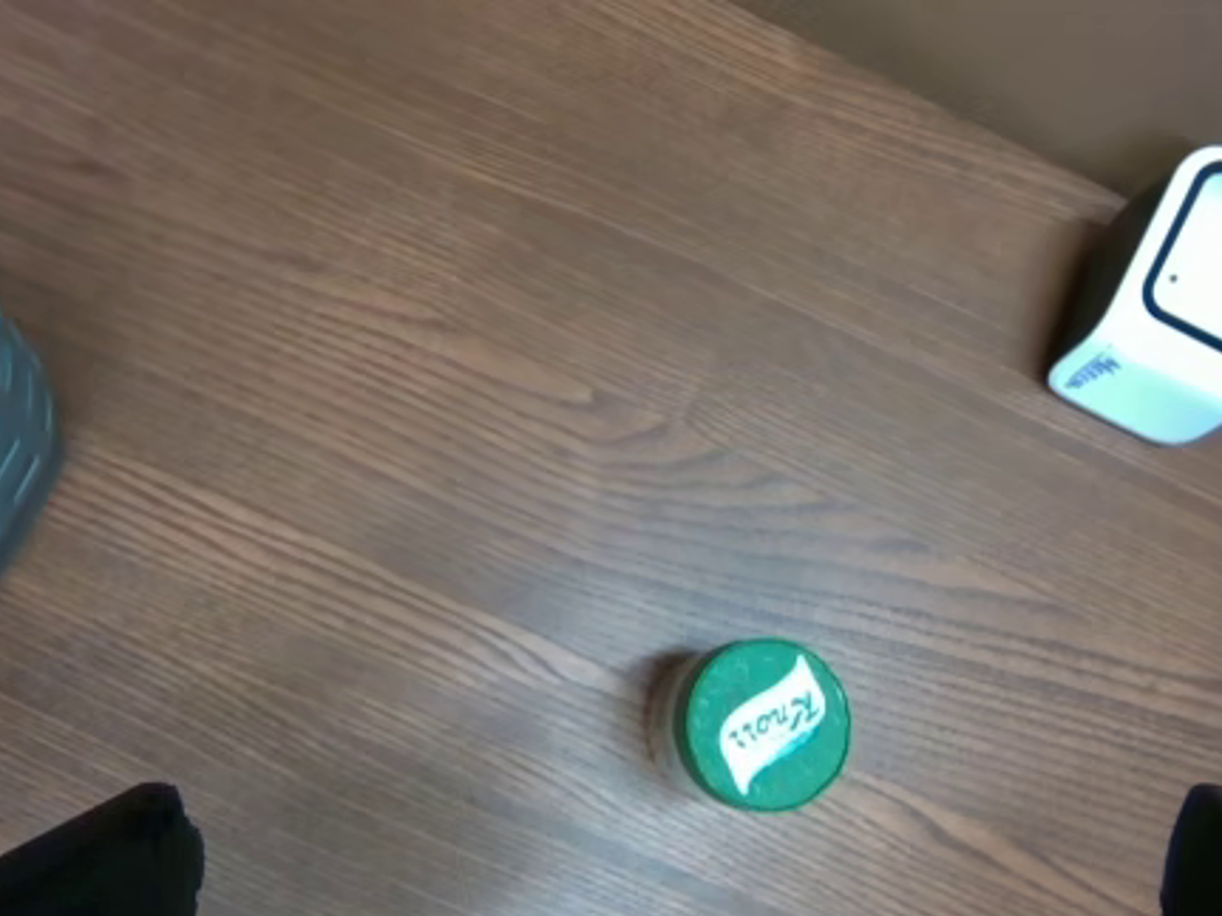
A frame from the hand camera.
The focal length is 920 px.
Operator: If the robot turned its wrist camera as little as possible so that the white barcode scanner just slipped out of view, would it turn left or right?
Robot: left
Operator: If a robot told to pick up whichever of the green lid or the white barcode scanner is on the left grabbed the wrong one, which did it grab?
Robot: the white barcode scanner
